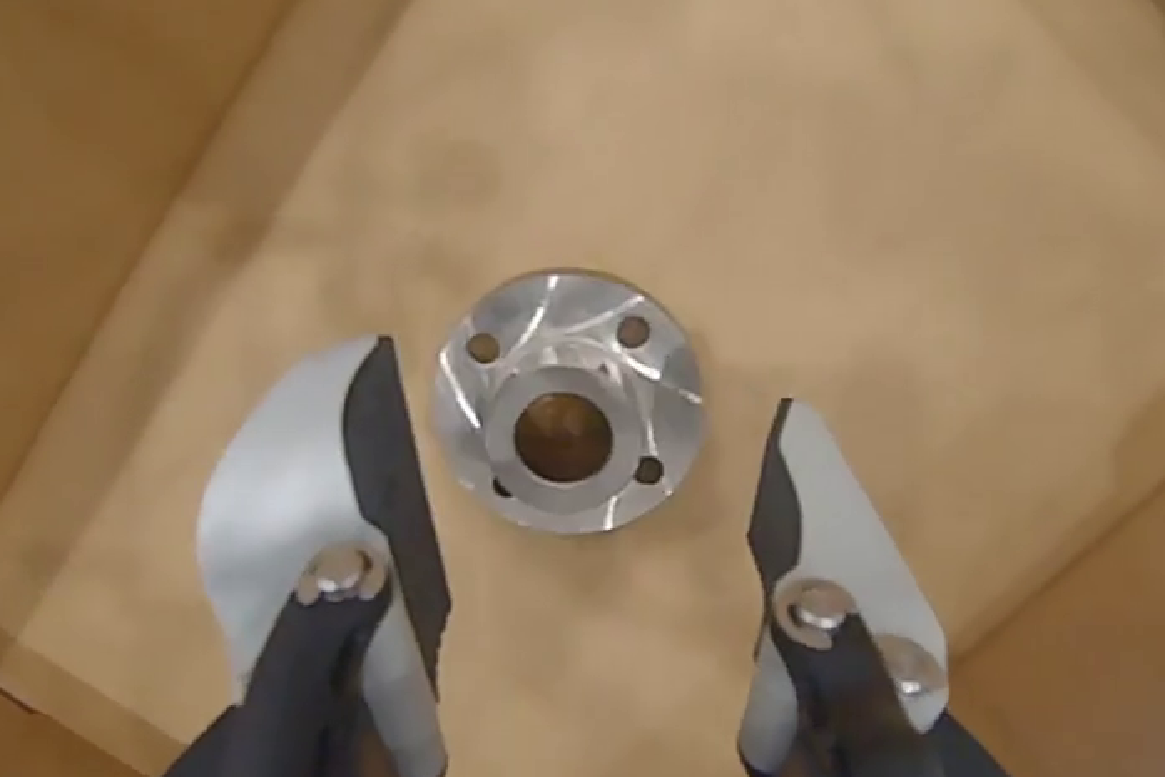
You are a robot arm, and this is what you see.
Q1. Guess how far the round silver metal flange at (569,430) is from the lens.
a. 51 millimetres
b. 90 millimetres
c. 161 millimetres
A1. c.

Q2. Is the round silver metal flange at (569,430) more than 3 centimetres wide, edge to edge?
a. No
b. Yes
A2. b.

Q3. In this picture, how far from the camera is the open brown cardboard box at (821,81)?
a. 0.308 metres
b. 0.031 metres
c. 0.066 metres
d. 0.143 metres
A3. d.

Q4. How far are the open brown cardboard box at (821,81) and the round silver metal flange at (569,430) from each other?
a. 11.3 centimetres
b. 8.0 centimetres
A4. b.

